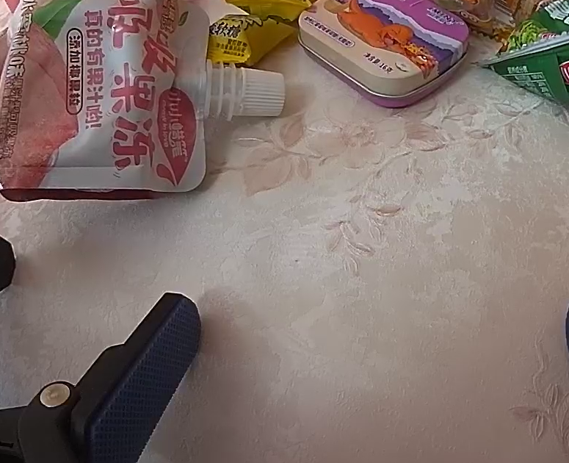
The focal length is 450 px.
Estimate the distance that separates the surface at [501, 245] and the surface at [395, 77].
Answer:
It's about 62 millimetres.
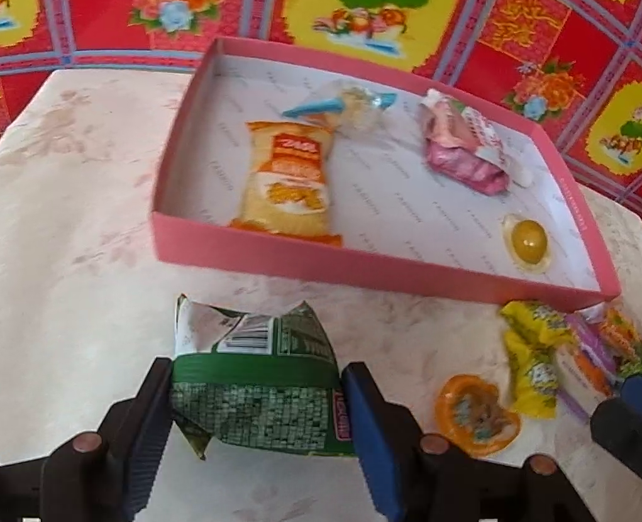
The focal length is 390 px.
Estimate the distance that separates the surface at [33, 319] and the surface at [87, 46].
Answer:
It's about 220 millimetres.
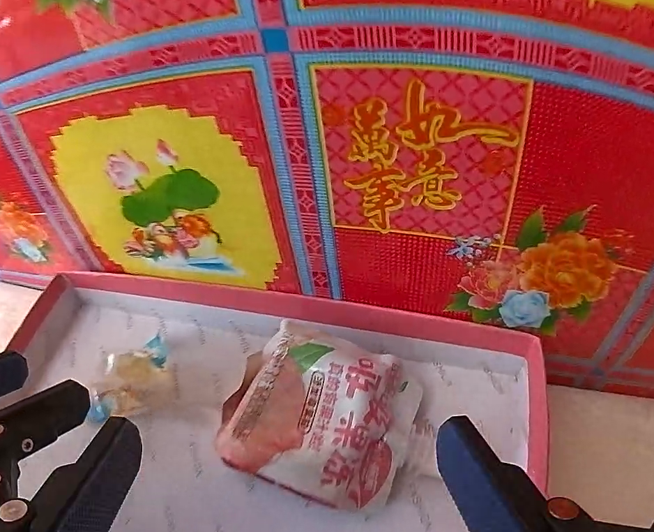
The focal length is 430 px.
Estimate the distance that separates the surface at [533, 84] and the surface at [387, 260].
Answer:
It's about 92 millimetres.
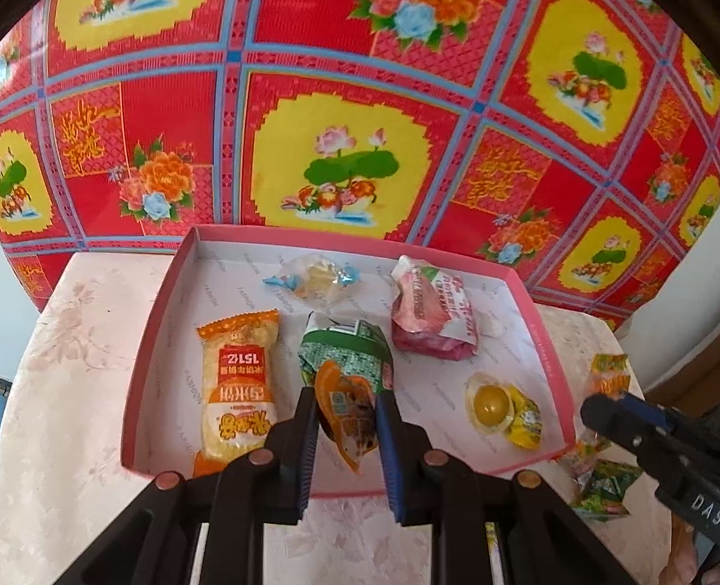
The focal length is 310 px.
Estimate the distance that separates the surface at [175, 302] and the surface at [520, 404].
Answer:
It's about 248 millimetres.
